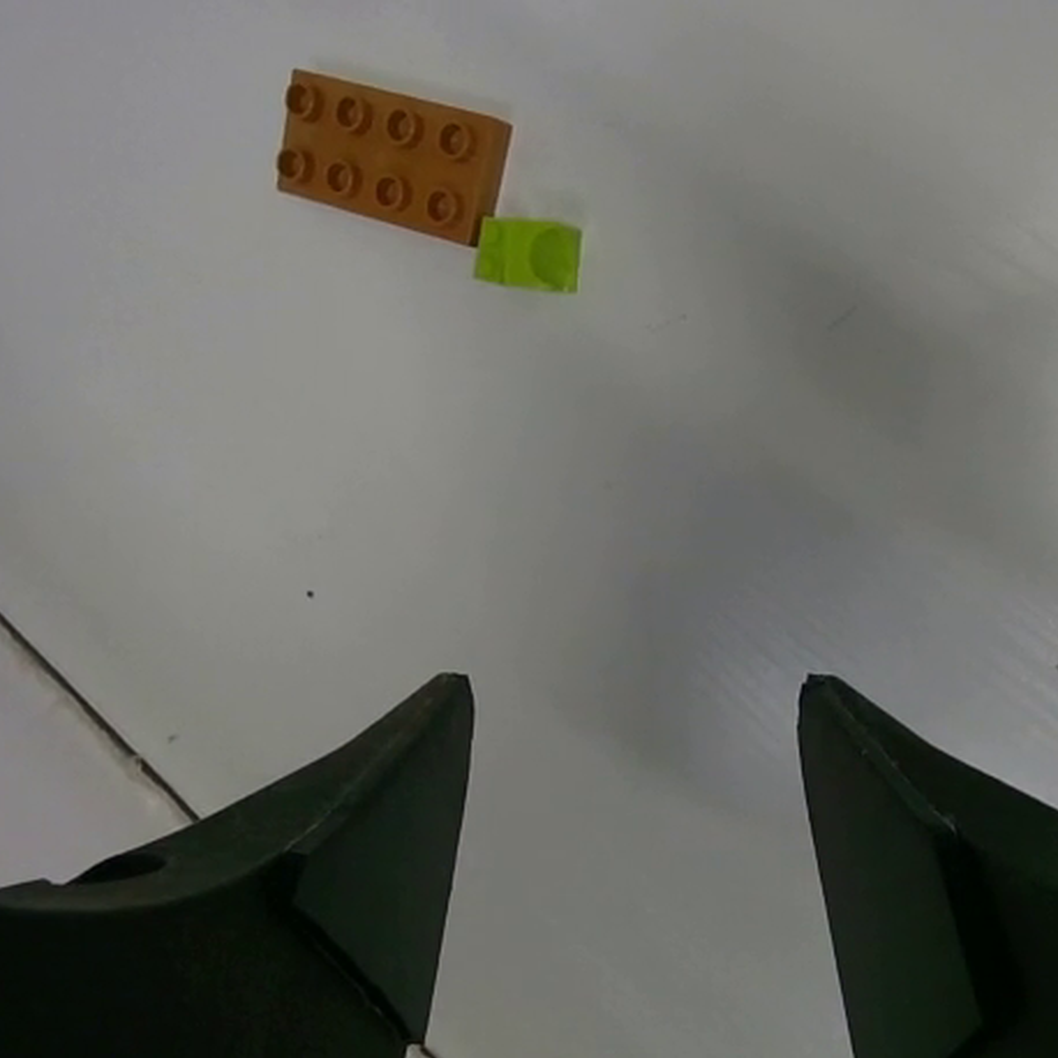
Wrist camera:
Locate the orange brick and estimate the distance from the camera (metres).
[393, 155], 0.23m
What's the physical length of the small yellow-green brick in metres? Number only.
0.03
